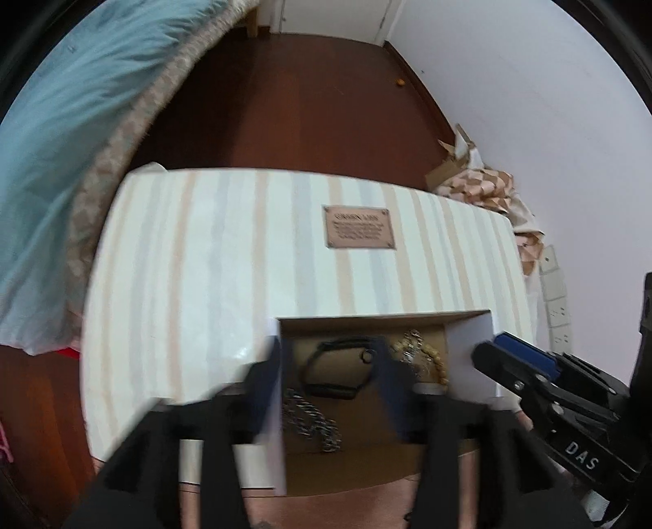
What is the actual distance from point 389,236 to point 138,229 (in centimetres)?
27.4

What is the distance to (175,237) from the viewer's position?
8.48 inches

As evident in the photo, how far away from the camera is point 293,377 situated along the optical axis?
0.651 ft

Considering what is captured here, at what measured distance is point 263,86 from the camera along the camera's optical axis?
3.096ft

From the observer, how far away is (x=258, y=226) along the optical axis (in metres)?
0.236

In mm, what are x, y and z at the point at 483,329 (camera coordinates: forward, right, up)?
(184, 135, -47)

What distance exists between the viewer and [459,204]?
0.302m

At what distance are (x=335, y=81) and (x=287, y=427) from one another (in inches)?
57.92

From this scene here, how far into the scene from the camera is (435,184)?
0.740 metres

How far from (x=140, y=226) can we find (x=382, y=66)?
1.831 m

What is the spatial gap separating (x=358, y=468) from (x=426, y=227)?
25.8 centimetres

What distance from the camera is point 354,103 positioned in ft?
3.297

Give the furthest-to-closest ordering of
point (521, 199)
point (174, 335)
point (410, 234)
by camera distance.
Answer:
point (521, 199) → point (410, 234) → point (174, 335)

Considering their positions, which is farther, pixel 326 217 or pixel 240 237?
pixel 326 217

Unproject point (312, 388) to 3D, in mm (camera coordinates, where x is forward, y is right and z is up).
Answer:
(176, -12, -85)

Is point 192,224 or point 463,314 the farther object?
point 192,224

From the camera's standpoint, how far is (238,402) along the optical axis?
7.5 centimetres
